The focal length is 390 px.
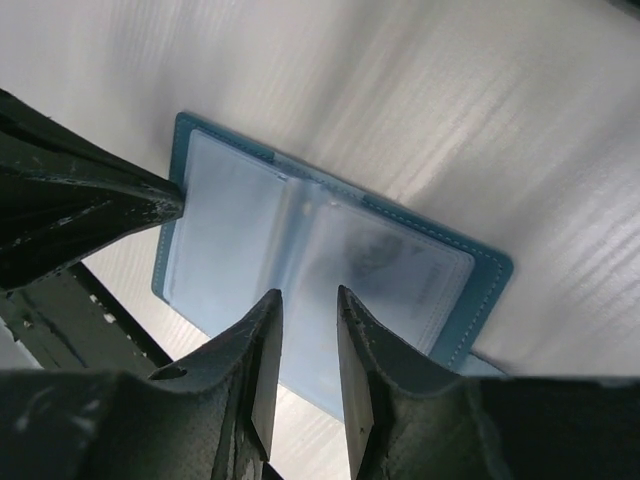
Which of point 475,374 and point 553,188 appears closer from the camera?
point 553,188

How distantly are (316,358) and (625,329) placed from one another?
0.380 feet

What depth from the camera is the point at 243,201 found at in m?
0.170

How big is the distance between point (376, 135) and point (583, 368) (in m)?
0.105

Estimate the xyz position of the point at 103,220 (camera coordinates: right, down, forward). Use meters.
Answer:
(-0.093, -0.010, 0.167)

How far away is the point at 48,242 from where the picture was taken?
0.528 feet

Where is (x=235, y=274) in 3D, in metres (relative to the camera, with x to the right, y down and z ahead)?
(-0.040, 0.015, 0.185)

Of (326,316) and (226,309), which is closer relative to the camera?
(326,316)

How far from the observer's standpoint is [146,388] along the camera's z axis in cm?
3.6

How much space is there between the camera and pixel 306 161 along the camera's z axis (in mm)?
158

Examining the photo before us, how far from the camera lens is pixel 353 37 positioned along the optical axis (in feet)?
0.445

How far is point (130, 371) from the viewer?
0.865ft

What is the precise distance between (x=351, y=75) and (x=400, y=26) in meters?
0.022

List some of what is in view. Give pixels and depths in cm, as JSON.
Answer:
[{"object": "card holder", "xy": [230, 230], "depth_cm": 17.9}]

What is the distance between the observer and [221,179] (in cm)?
17.3

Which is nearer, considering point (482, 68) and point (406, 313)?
point (482, 68)

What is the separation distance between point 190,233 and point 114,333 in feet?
0.398

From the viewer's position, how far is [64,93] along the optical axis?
222mm
